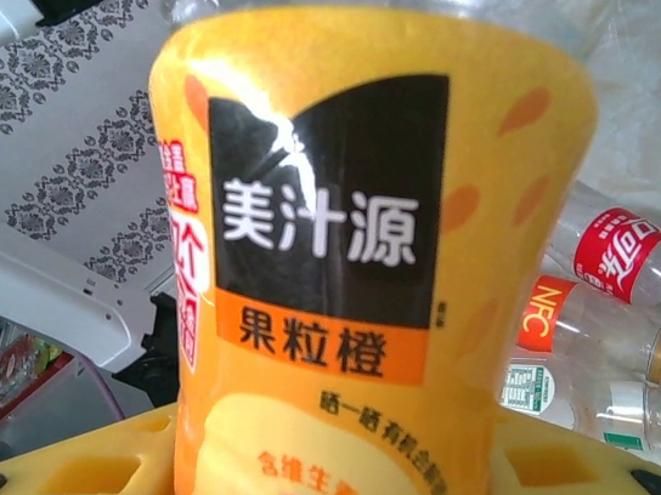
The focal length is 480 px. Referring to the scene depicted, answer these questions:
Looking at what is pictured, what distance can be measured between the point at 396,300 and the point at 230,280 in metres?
0.020

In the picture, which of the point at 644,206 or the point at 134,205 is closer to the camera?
the point at 644,206

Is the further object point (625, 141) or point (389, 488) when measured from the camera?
point (625, 141)

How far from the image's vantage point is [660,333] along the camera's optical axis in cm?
30.8

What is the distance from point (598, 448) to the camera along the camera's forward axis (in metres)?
0.072

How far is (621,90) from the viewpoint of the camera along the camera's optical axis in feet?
1.604

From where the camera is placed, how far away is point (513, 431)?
3.01 inches

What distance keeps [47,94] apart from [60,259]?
1.048ft

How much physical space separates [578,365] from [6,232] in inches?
16.52

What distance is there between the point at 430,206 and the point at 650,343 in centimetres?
32.8

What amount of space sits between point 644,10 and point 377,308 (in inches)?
25.71

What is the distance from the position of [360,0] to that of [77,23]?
25.00 inches

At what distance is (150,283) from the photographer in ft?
2.552

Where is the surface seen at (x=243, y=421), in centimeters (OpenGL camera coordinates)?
(-1.1, -2.1, -5.8)

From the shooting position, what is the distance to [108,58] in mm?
586

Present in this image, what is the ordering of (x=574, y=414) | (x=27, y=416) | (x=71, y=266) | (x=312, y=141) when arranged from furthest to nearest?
(x=27, y=416) > (x=71, y=266) > (x=574, y=414) > (x=312, y=141)

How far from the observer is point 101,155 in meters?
0.646

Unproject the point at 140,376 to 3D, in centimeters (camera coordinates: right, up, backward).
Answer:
(-17.3, -11.7, -42.6)

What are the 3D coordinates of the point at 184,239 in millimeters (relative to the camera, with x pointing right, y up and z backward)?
(-19, 1, -61)

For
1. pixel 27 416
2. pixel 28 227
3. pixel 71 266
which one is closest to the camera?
pixel 71 266

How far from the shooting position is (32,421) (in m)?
0.733

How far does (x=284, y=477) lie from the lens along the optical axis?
56mm
